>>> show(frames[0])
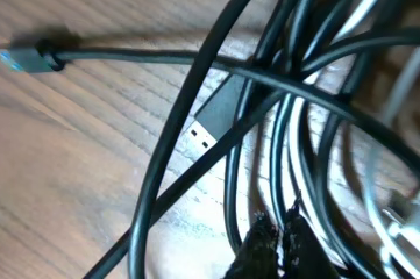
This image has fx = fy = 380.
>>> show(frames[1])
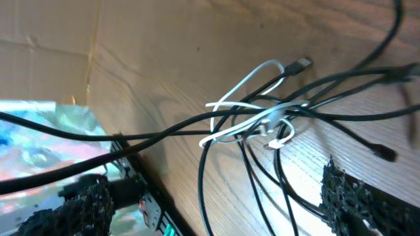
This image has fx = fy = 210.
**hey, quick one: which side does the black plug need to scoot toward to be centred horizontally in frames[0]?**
right

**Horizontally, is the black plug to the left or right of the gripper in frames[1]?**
right

